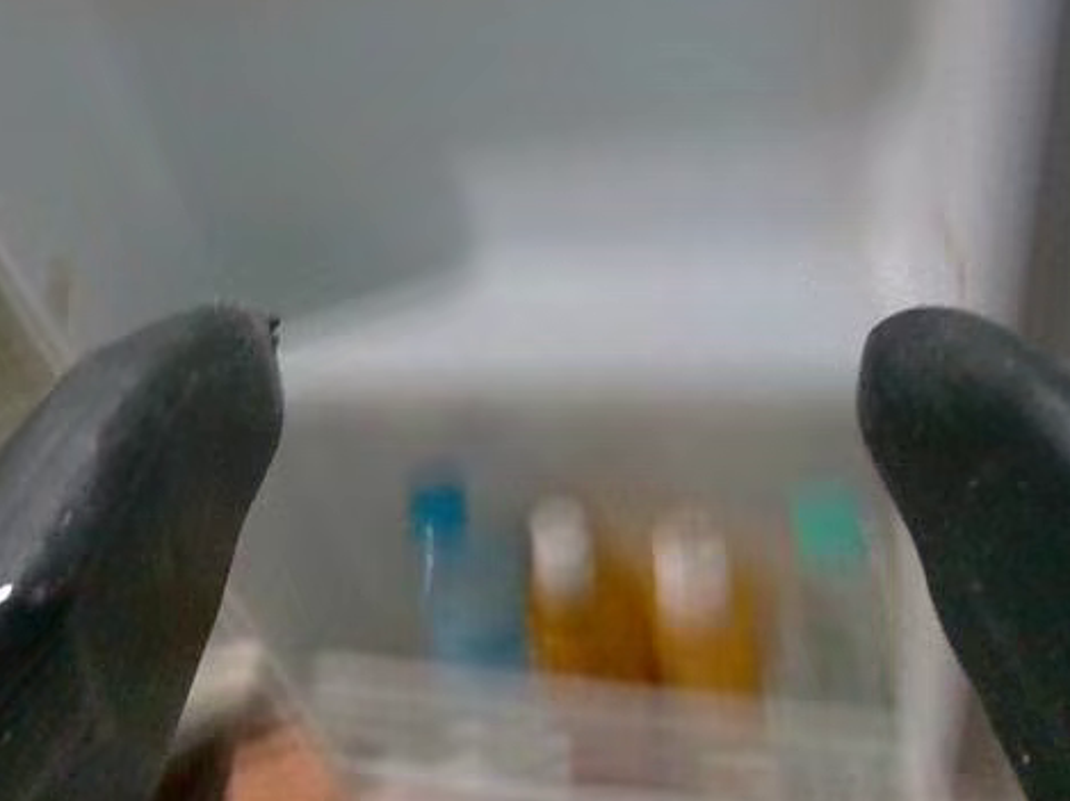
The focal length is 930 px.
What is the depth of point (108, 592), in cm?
6.3
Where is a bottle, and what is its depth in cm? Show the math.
Pixel: (706, 640)
Edges: (656, 608), (751, 599)
Apparent span = sqrt((751 - 656)**2 + (608 - 599)**2) = 95 px
Real span ~ 4.7 cm
Distance = focal length * real span / apparent span = 930 * 4.7 / 95 = 46.0 cm
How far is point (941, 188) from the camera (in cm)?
29.4
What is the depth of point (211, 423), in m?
0.081
